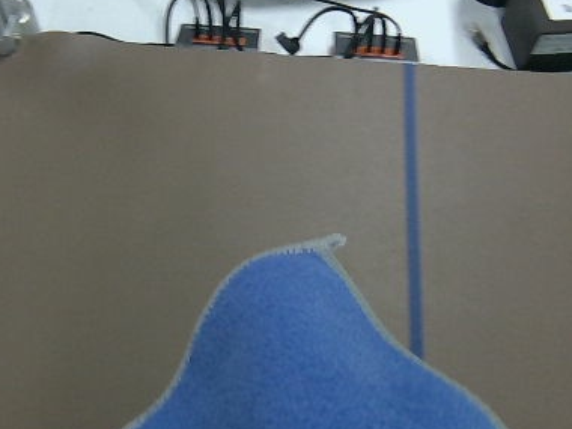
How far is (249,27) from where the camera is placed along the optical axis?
77.7cm

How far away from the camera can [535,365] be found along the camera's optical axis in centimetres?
53.3

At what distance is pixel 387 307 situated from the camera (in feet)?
1.794

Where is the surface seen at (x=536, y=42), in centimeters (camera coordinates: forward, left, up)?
(74.4, -26.2, 18.1)

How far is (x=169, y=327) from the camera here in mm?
529

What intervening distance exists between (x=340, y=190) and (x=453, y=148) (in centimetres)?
11.0

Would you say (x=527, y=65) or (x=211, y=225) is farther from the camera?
(x=527, y=65)

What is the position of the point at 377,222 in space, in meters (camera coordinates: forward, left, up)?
(0.581, -0.075, -0.006)

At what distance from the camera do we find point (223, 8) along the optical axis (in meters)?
0.749

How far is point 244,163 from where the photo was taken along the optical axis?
23.60 inches

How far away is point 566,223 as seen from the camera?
0.590m

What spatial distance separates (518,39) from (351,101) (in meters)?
0.256

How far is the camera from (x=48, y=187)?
1.895 ft

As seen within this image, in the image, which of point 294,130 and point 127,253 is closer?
point 127,253

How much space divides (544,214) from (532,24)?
10.10 inches

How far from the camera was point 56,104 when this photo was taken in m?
0.616

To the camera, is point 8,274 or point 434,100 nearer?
point 8,274

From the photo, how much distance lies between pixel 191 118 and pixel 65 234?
15.2 centimetres

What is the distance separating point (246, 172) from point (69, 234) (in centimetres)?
15.6

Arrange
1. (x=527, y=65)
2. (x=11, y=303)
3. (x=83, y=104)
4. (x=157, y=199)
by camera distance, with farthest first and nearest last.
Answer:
(x=527, y=65) > (x=83, y=104) > (x=157, y=199) > (x=11, y=303)

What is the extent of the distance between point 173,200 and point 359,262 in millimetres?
161

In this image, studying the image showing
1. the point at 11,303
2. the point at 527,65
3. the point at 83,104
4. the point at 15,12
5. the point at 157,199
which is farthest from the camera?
the point at 527,65

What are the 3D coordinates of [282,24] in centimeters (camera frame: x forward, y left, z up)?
(79.9, 0.5, 21.9)
